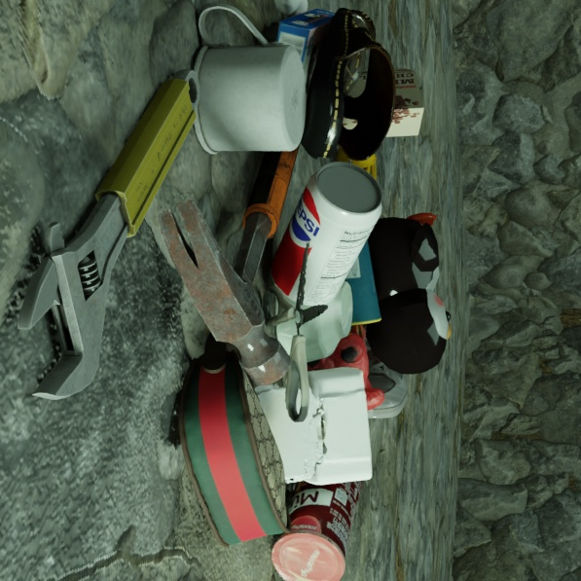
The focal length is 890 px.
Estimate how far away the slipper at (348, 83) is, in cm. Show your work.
Opposite edges: (358, 10), (346, 155)
Actual size across the line of sight ≈ 13.4 cm
Size in the image = sqrt((358 - 346)^2 + (155 - 10)^2) = 145 px
Distance = focal length * actual size / size in the image = 890 * 13.4 / 145 = 82.2 cm
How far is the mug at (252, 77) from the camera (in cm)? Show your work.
Opposite edges: (226, 5), (226, 152)
Actual size across the line of sight ≈ 11.2 cm
Size in the image = 152 - 5 = 147 px
Distance = focal length * actual size / size in the image = 890 * 11.2 / 147 = 67.8 cm
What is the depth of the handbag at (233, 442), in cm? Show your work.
Opposite edges: (210, 335), (264, 537)
Actual size across the line of sight ≈ 15.9 cm
Size in the image = sqrt((264 - 210)^2 + (537 - 335)^2) = 209 px
Distance = focal length * actual size / size in the image = 890 * 15.9 / 209 = 67.7 cm
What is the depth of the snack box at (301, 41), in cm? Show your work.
Opposite edges: (334, 13), (308, 76)
Actual size across the line of sight ≈ 6.7 cm
Size in the image = sqrt((334 - 308)^2 + (76 - 13)^2) = 68 px
Distance = focal length * actual size / size in the image = 890 * 6.7 / 68 = 87.7 cm
